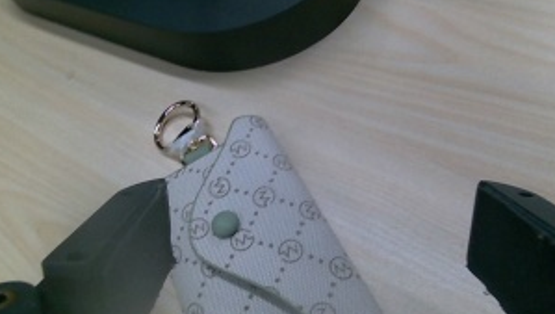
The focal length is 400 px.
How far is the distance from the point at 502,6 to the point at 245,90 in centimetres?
13.6

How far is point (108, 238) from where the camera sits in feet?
0.23

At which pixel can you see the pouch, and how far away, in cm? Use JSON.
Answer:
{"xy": [281, 261], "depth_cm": 13.7}

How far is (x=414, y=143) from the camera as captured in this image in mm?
178

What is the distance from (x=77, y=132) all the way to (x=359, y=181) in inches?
6.22

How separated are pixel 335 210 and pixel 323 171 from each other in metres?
0.02

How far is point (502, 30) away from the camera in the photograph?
0.647 ft

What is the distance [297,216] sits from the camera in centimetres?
14.7

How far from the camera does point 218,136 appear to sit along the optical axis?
204 millimetres

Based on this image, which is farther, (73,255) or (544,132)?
(544,132)

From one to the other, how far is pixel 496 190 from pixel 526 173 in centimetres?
9.1

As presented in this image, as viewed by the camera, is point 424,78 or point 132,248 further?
point 424,78

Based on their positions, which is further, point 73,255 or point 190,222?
point 190,222

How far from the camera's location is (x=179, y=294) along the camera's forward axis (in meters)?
0.15

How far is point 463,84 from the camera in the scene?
0.614 ft

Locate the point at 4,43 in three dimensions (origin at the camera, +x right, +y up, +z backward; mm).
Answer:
(-189, 78, -284)

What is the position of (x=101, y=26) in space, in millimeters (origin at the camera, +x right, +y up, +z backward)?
(-104, 77, -244)

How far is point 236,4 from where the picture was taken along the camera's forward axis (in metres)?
0.25
